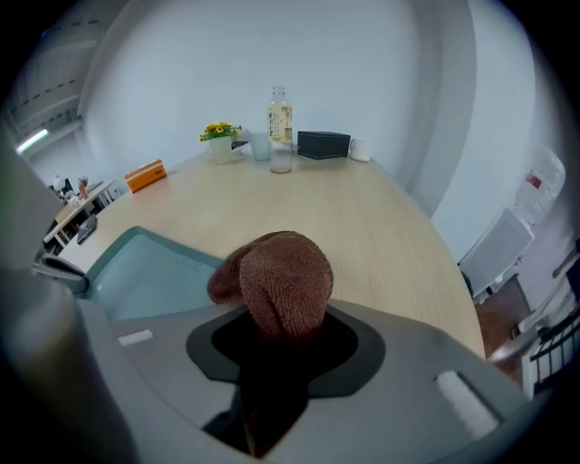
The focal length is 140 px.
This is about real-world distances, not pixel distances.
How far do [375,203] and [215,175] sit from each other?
0.431 metres

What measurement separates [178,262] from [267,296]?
0.145 metres

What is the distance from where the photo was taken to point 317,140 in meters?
0.444

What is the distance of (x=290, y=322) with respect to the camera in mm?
68

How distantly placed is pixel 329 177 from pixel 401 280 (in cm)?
29.7

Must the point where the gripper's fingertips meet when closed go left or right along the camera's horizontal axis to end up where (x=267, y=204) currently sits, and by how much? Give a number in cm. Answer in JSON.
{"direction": "left", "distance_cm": 3.0}

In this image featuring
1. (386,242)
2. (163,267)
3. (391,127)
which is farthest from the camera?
(391,127)

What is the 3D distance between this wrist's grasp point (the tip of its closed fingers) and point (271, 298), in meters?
0.039

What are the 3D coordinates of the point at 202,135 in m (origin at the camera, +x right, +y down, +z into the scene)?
(-0.447, -0.493, 0.552)

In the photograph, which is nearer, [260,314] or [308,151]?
[260,314]

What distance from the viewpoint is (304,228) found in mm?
190

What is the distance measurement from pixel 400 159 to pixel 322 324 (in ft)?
2.912

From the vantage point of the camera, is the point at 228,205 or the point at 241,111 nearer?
the point at 228,205

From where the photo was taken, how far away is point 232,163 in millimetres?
454

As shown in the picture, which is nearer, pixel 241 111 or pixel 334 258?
pixel 334 258

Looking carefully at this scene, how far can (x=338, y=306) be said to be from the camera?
0.081 metres

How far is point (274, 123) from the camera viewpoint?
27.0 cm

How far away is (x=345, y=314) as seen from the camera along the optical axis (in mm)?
71

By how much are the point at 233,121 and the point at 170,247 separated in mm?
836

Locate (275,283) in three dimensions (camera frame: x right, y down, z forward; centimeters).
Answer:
(-0.7, 2.9, 7.1)

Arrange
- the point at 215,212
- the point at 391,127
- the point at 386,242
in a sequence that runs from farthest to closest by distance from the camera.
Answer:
the point at 391,127 → the point at 215,212 → the point at 386,242

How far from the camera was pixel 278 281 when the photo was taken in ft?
0.235

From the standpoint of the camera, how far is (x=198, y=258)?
14.7 centimetres

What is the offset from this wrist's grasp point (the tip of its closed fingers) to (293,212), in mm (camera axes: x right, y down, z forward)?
(14, -82, 114)

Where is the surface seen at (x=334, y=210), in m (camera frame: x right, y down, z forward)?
(0.079, -0.034, 0.226)

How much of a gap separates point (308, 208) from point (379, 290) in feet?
0.521

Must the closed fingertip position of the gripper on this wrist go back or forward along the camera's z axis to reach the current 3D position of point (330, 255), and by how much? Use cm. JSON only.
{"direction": "forward", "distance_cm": 5.0}
